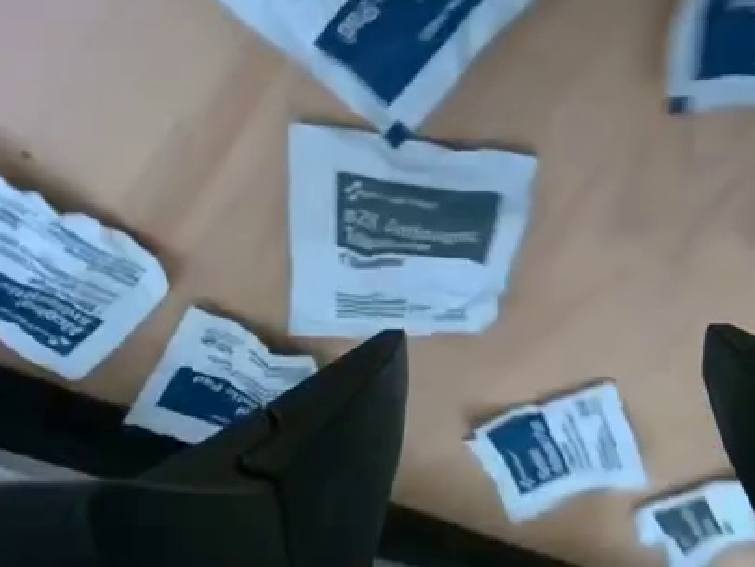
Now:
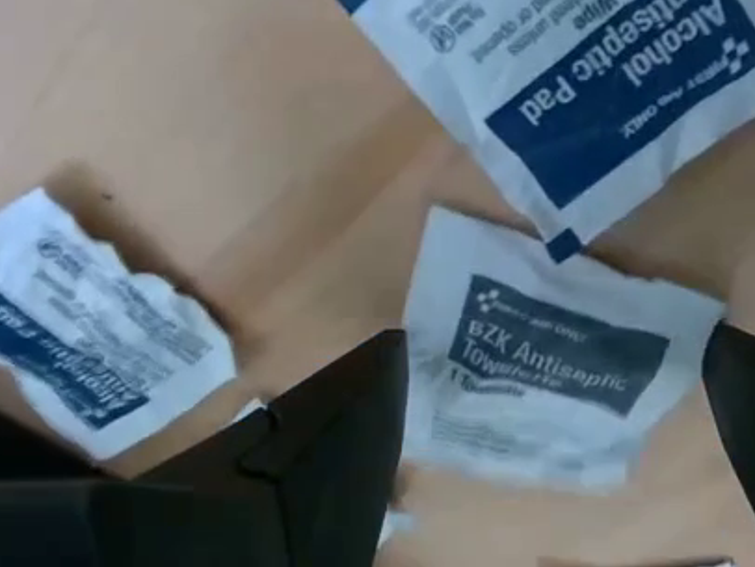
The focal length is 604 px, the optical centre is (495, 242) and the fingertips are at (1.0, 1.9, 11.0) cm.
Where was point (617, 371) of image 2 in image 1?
[469, 227]
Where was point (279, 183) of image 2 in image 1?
[166, 123]
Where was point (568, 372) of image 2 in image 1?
[431, 236]
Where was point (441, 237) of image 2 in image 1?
[303, 147]
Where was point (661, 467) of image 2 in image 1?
[525, 300]
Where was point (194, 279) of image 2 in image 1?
[116, 213]
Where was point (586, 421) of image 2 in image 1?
[456, 273]
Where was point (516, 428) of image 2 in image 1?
[403, 291]
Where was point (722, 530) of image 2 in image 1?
[592, 348]
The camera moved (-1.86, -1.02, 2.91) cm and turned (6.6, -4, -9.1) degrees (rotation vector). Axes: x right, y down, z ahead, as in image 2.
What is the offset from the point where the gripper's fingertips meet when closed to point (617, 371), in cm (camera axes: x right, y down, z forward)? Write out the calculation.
Match in image 1: (469, 227)
Lens distortion: small
Corrected for the turn = (469, 227) rotated by (-6.6, 4, 9.1) degrees = (508, 296)
Shift in x = 508 - 617 = -109 px
Pixels from centre = 508 - 495 = 13 px
Depth = (focal length * move right - pixels from centre * move ahead) / shift = (604 * (-1.86) - 13 * 2.91) / (-109) = (-1123.44 - 37.83) / (-109) = -1161.27 / (-109) = 10.7 cm
Right of the camera = (x - centre x) * depth / focal length = (617 - 495) * 10.7 / 604 = 2.2 cm
Down from the camera = (y - centre y) * depth / focal length = (371 - 242) * 10.7 / 604 = 2.3 cm
From the fingertips = (right, down, depth) - fingertips = (2.2, 2.3, 10.7) - (1.0, 1.9, 11.0) = (1.2, 0.4, -0.3) cm
Is that point where the fingertips would close? yes
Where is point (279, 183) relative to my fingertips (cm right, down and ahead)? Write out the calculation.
Match in image 1: (166, 123)
Lens distortion: small
Corrected for the turn = (166, 123) rotated by (-6.6, 4, 9.1) degrees = (241, 152)
Shift in x = 241 - 279 = -38 px
Pixels from centre = 241 - 495 = -254 px
Depth = (focal length * move right - pixels from centre * move ahead) / shift = (604 * (-1.86) - (-254) * 2.91) / (-38) = (-1123.44 - (-739.14)) / (-38) = -384.3 / (-38) = 10.1 cm
Right of the camera = (x - centre x) * depth / focal length = (279 - 495) * 10.1 / 604 = -3.6 cm
Down from the camera = (y - centre y) * depth / focal length = (183 - 242) * 10.1 / 604 = -1.0 cm
From the fingertips = (right, down, depth) - fingertips = (-3.6, -1.0, 10.1) - (1.0, 1.9, 11.0) = (-4.6, -2.9, -0.9) cm
Is that point where the fingertips would close? no
